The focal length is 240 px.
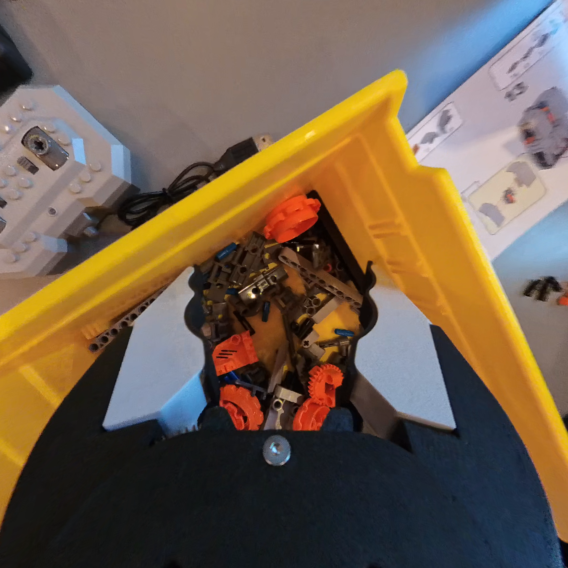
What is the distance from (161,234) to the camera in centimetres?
7.7

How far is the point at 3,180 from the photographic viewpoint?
0.120 m

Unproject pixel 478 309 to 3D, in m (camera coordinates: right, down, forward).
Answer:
(0.083, 0.011, 0.101)

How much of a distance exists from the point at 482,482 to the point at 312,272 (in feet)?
0.429

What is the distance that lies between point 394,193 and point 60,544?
0.133 metres

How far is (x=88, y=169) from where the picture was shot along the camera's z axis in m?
0.128

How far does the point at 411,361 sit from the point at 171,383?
0.235 ft

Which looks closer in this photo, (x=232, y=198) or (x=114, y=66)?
(x=232, y=198)

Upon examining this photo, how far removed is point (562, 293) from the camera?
0.216 metres

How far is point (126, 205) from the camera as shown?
0.497 feet

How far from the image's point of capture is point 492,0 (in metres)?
0.171

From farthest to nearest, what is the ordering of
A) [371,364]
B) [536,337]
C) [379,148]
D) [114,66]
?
1. [536,337]
2. [114,66]
3. [379,148]
4. [371,364]

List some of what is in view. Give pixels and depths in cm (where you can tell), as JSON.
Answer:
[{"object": "orange round hub", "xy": [291, 217], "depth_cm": 13.3}, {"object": "long grey perforated beam", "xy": [325, 281], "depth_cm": 16.9}, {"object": "grey motor block", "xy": [52, 172], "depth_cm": 12.3}, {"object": "yellow bin", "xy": [384, 172], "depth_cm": 9.9}, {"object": "coiled black cable", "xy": [172, 193]}]

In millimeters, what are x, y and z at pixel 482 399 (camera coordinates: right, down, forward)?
(52, 31, 63)

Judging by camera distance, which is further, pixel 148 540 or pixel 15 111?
pixel 15 111

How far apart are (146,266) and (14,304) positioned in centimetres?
14.1

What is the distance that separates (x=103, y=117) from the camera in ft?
0.502

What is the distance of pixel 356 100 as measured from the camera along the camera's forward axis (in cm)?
7.6
